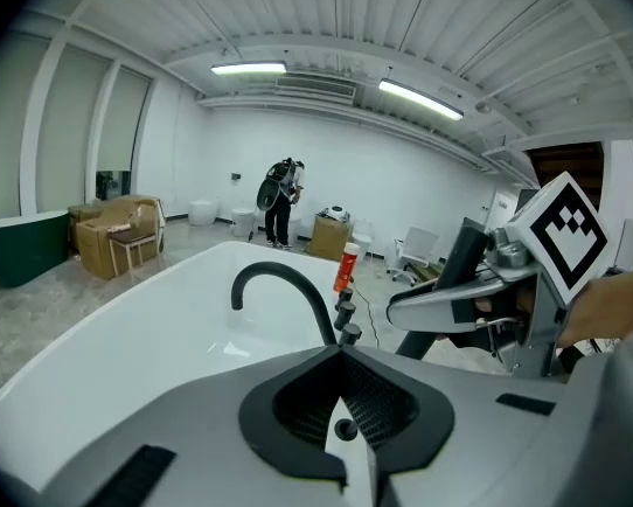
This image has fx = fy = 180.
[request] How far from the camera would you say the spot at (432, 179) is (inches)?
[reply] About 118.3 in.
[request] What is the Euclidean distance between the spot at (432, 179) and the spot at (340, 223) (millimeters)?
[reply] Somewhere around 2257 mm.
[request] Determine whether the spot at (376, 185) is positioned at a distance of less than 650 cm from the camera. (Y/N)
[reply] Y
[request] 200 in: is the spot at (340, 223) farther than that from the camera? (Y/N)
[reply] N
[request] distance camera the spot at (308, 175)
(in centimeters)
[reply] That's 333.1 cm.
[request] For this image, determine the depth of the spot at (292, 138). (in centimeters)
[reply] Estimated at 315.1 cm.
